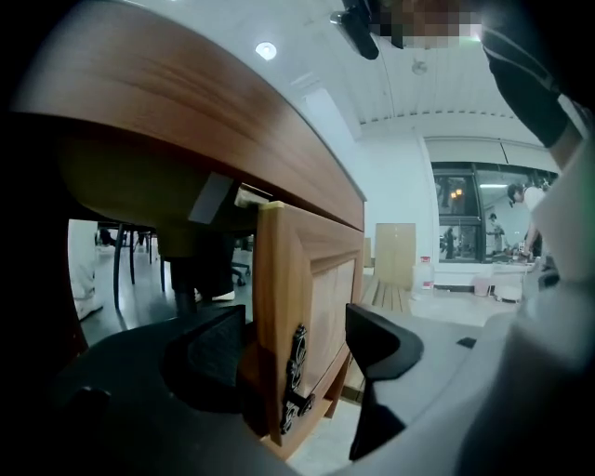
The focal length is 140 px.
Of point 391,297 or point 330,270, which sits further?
point 391,297

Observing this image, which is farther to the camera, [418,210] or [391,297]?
[418,210]

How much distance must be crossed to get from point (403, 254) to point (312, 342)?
225.9 cm

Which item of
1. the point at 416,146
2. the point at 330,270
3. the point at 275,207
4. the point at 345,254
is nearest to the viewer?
the point at 275,207

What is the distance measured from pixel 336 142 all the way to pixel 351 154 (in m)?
0.486

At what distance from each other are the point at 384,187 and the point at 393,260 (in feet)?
3.891

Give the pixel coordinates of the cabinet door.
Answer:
[278,279]

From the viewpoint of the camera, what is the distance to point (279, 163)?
82mm

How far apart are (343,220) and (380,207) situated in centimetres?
229.0

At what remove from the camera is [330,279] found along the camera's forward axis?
0.156 m

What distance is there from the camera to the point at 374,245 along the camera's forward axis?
2.063 metres

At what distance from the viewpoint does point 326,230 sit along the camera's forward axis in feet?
0.433

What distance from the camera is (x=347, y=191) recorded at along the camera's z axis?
19.7 centimetres

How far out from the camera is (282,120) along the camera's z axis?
0.267ft

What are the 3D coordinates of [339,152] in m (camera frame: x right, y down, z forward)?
(0.820, -1.663, 2.467)

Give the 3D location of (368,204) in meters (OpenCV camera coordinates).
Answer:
(1.172, -0.514, 2.160)

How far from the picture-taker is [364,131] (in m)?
2.111

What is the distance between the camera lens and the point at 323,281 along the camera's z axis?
140mm
